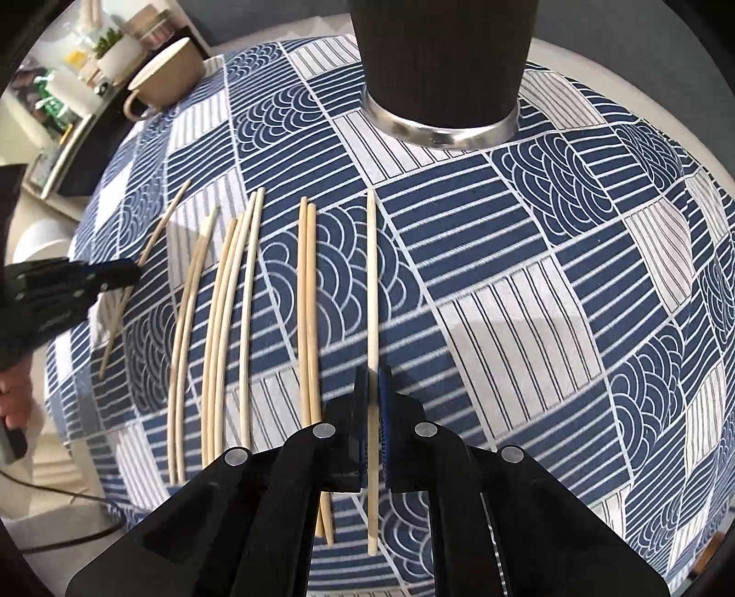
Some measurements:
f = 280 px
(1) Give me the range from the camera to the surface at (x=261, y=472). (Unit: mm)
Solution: approximately 66 mm
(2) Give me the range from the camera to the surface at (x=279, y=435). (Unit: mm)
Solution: approximately 132 mm
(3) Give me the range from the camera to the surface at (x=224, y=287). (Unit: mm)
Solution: approximately 152 mm
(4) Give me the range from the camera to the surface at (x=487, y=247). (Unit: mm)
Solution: approximately 134 mm
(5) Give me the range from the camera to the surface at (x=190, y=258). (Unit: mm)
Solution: approximately 164 mm
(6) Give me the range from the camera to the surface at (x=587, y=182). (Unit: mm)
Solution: approximately 130 mm
